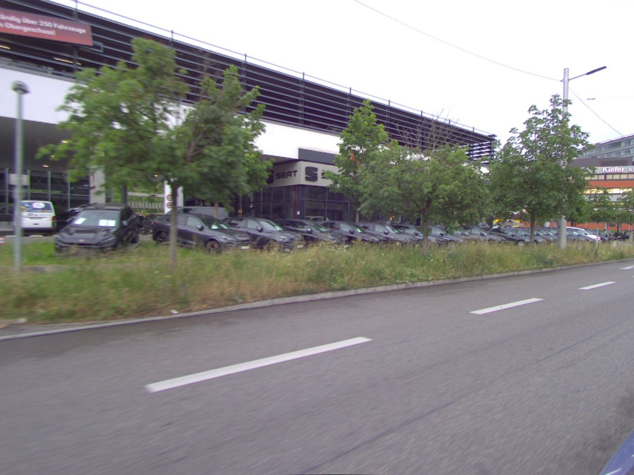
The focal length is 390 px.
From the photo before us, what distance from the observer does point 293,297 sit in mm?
8971

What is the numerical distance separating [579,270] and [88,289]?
18622 mm

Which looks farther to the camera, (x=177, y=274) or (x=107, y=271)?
(x=177, y=274)

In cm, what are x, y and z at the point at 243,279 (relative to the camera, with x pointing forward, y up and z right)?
(902, -92, -167)

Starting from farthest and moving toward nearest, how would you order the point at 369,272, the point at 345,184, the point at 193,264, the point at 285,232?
1. the point at 345,184
2. the point at 285,232
3. the point at 369,272
4. the point at 193,264

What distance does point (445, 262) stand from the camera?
13.8 metres

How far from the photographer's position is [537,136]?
19703mm

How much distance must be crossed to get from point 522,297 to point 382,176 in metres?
6.16

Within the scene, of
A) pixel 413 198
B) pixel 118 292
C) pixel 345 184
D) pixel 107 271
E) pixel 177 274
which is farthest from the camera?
pixel 345 184

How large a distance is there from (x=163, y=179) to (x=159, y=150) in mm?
1727

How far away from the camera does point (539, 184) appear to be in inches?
738

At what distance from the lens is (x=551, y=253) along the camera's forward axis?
20.3 meters

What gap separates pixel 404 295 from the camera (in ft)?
32.4

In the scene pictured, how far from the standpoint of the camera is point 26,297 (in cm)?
707

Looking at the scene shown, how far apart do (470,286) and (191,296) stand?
8.01 meters

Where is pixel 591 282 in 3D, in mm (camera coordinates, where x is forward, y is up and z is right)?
(12506, -1429, 8954)

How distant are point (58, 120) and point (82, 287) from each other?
3.31 meters

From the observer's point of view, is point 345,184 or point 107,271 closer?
point 107,271

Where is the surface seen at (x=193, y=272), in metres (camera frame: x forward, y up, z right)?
(8.62, -0.72, -2.66)

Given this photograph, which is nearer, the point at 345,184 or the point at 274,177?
the point at 345,184

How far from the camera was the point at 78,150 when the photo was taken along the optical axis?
24.4 feet

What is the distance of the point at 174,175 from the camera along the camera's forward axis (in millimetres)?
7908

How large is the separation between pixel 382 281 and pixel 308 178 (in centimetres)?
2257
